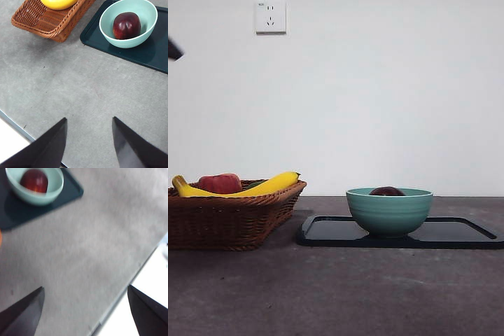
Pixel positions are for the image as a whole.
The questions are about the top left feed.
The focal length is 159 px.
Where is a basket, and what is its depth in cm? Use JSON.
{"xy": [49, 19], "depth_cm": 49.3}
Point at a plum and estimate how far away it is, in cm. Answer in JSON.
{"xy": [126, 25], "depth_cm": 33.0}
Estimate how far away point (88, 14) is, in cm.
46.5
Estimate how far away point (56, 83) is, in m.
0.393
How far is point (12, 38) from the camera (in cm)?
52.3
